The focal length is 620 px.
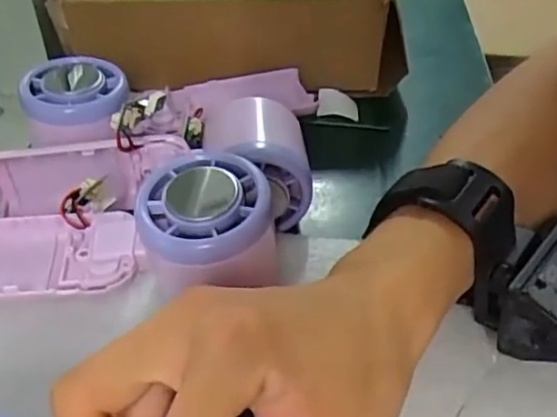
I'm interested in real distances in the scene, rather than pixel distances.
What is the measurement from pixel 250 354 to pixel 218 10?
250 millimetres

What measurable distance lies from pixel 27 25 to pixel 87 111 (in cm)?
10.7

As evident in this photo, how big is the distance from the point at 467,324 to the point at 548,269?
47 millimetres

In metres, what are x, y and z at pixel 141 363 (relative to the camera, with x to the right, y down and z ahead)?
(-0.040, 0.046, 0.185)

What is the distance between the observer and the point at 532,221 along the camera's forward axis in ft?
0.97

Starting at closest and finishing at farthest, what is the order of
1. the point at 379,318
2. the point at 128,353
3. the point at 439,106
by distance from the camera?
the point at 128,353 → the point at 379,318 → the point at 439,106

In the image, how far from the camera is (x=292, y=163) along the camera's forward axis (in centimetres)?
29.5

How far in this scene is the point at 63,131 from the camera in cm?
32.3

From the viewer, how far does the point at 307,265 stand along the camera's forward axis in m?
0.30

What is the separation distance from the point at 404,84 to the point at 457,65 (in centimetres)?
6.3

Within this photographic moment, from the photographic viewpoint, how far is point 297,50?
0.39 m

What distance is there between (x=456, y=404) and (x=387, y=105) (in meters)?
0.23

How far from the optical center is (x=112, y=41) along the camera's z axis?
38.1 cm

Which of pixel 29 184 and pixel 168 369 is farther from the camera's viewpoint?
pixel 29 184

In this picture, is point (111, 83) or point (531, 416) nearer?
point (531, 416)

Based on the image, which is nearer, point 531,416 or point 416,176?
point 531,416

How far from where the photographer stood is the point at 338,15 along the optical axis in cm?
38.0

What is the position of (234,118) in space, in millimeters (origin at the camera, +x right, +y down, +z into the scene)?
(-27, -56, 382)

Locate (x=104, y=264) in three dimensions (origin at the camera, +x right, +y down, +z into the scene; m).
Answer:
(-0.073, 0.023, 0.262)

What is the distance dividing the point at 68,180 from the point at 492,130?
221 millimetres

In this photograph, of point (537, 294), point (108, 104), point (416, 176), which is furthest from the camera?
point (108, 104)

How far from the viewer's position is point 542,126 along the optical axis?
0.30 metres

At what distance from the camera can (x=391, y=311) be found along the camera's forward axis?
220 millimetres
